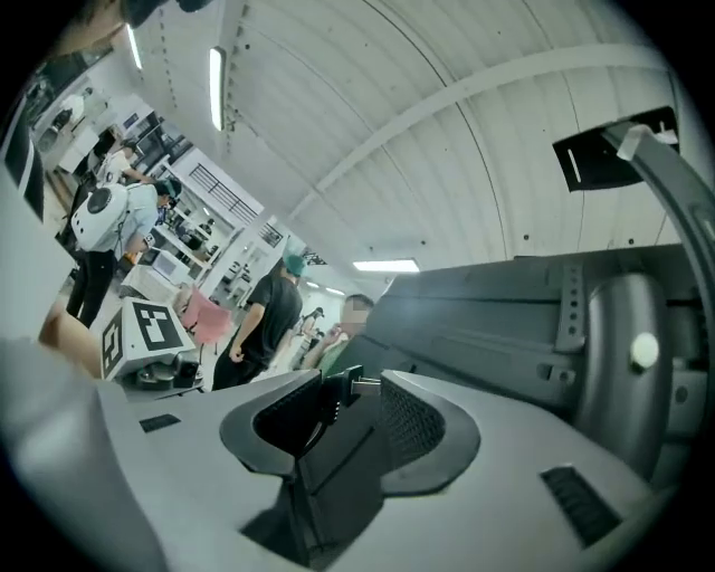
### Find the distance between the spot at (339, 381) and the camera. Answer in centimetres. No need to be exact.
10 cm.

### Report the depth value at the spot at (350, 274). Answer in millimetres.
4132 mm.

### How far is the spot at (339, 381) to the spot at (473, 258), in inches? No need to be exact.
86 in.

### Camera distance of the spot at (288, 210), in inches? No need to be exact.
127 in.

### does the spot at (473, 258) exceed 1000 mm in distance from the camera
Yes.

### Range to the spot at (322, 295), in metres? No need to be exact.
5.17 m.

